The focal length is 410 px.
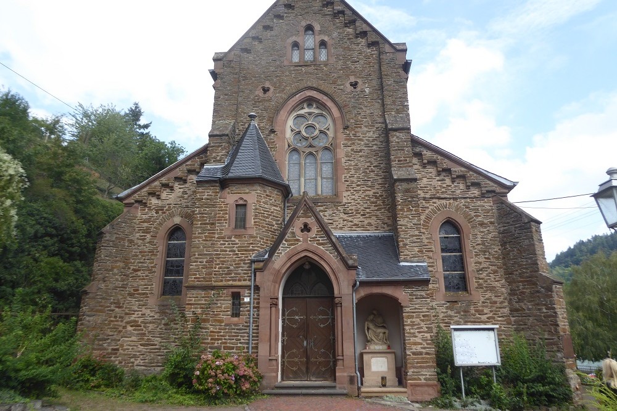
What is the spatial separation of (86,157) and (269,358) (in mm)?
33417

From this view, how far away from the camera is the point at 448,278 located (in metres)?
14.3

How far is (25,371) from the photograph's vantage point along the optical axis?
8.88 meters

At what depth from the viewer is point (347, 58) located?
17328 millimetres

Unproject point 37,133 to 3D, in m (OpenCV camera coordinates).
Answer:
(-13.87, -3.70, 21.05)

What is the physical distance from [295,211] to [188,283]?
406 centimetres

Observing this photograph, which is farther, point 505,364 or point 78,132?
point 78,132

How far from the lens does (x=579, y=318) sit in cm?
2644

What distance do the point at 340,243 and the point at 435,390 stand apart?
5139 millimetres

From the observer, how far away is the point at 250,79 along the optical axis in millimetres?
17188

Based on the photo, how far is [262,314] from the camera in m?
12.0

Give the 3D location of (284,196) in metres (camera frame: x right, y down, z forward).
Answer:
(-0.87, -0.33, 14.67)

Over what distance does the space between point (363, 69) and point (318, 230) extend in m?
8.15

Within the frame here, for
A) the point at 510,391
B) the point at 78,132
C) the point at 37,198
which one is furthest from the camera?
the point at 78,132

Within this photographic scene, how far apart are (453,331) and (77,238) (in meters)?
15.4

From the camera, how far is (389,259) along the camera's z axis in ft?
44.1

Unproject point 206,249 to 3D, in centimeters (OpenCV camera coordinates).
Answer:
(-326, 142, 1311)

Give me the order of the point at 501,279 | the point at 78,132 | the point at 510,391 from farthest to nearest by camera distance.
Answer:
the point at 78,132, the point at 501,279, the point at 510,391

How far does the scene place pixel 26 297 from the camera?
1472cm

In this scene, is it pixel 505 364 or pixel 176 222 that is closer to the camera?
pixel 505 364

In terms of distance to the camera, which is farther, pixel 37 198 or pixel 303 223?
pixel 37 198

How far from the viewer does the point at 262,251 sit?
13.1 metres

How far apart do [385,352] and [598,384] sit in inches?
243
